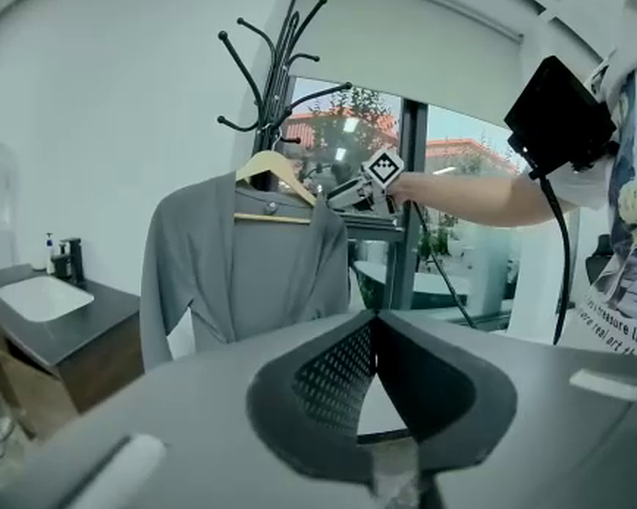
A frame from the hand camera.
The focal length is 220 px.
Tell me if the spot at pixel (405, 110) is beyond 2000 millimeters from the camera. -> no
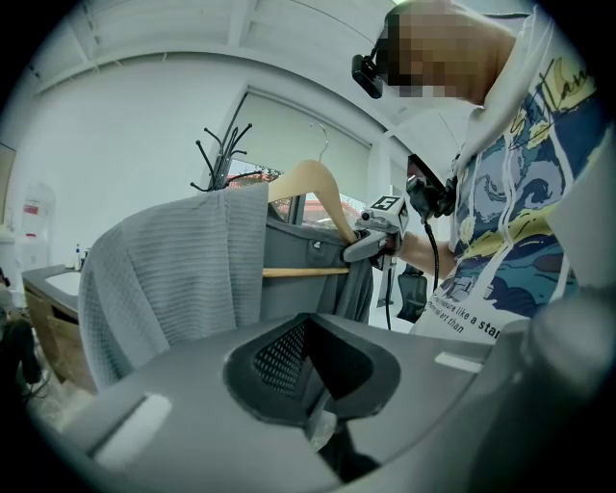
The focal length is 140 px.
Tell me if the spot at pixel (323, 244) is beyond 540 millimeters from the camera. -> no
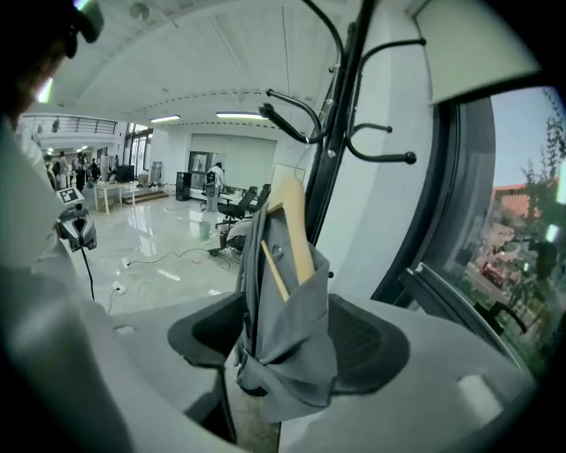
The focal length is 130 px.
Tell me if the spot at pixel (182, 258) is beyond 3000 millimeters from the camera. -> no
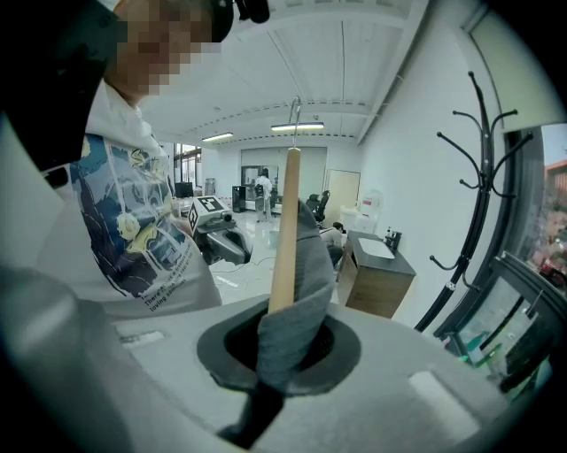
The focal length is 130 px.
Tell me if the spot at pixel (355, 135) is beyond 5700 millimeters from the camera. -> no
